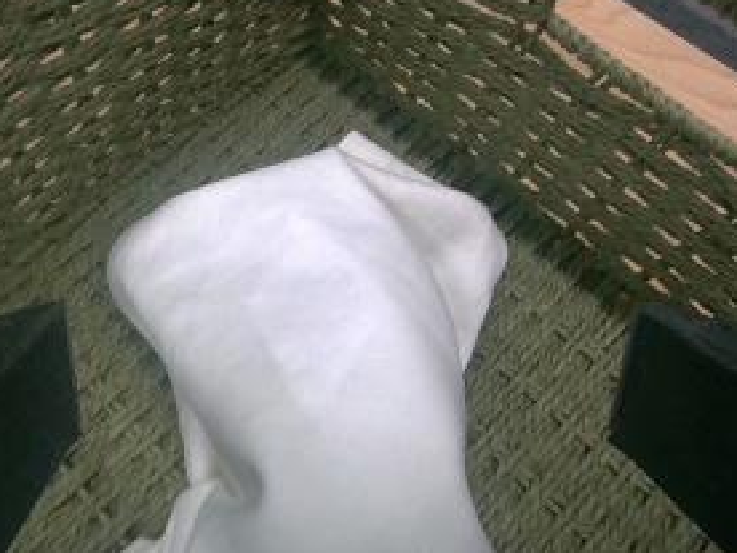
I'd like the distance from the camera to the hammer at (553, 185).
Not found.
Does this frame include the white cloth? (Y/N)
Y.
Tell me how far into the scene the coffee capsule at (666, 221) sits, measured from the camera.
Can't see any coffee capsule.
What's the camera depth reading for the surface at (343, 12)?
229 mm.
